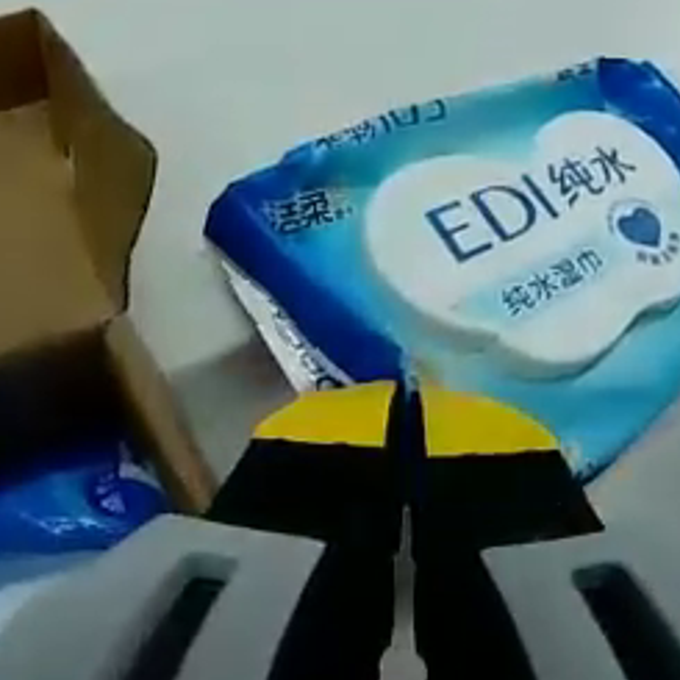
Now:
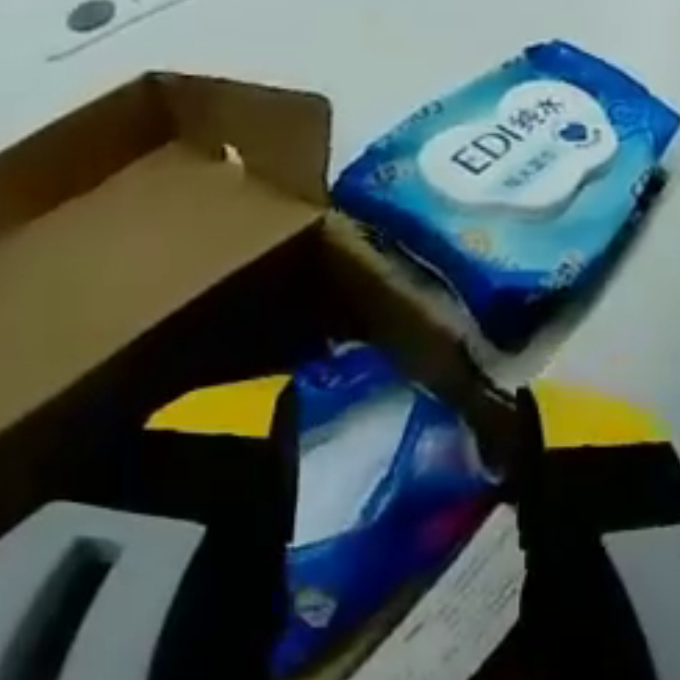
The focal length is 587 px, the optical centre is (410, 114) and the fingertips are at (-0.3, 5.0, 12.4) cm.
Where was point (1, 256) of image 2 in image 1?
out of view
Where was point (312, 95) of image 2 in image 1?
[142, 141]
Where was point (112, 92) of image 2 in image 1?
out of view
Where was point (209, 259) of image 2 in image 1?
out of view
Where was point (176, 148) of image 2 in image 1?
[37, 112]
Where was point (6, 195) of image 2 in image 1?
out of view
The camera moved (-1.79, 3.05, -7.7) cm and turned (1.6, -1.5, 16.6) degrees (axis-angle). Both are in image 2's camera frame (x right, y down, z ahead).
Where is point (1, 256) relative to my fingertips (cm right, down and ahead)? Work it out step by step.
In image 1: out of view, so can't triangulate
Depth by eye ~ 22.4 cm
Right of the camera ~ -19.6 cm
Down from the camera ~ 6.8 cm
From the fingertips = (right, down, depth) - fingertips = (-19.6, 6.8, 22.4) - (-0.3, 5.0, 12.4) = (-19.3, 1.8, 10.0) cm
Between the fingers? no
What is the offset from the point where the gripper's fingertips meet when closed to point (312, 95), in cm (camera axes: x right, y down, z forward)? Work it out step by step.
In image 1: (142, 141)
Lens distortion: too large to triangulate
Depth by eye ~ 19.3 cm
Right of the camera = (x - centre x) * depth / focal length = (312 - 410) * 19.3 / 587 = -3.2 cm
Down from the camera = (y - centre y) * depth / focal length = (95 - 114) * 19.3 / 587 = -0.6 cm
From the fingertips = (right, down, depth) - fingertips = (-3.2, -0.6, 19.3) - (-0.3, 5.0, 12.4) = (-2.9, -5.6, 6.9) cm
Between the fingers? no
